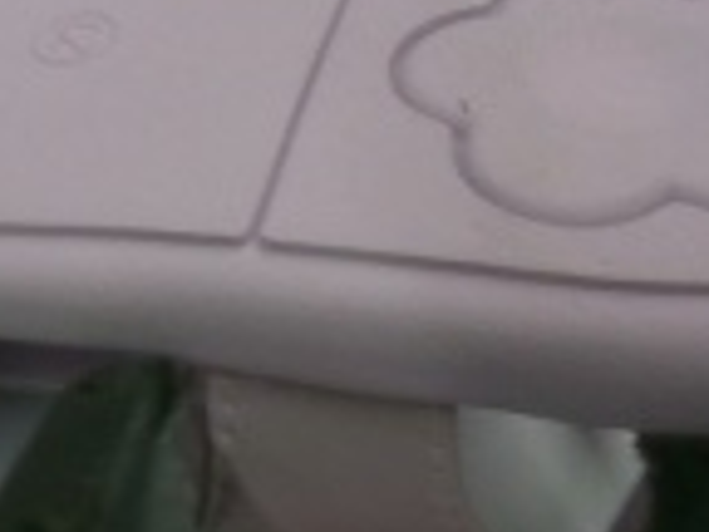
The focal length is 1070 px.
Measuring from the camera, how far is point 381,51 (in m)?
0.087

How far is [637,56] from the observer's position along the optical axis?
82 mm

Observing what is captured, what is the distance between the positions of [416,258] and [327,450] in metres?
0.020

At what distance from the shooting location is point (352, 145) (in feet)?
0.265

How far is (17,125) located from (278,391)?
3.1 cm

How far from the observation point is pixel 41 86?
92mm

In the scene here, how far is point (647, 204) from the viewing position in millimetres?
74

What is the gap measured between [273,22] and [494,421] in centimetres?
7.9

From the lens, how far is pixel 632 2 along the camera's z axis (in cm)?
8.6

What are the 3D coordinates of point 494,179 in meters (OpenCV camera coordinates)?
(0.010, -0.006, 0.077)

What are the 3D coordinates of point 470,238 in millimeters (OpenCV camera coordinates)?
(8, -2, 74)

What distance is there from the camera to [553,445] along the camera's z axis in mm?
151

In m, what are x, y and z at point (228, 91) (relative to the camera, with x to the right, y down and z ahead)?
(-0.010, -0.014, 0.086)

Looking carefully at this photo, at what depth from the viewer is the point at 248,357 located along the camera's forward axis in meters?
0.080

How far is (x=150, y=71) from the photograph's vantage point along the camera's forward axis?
9.0 centimetres
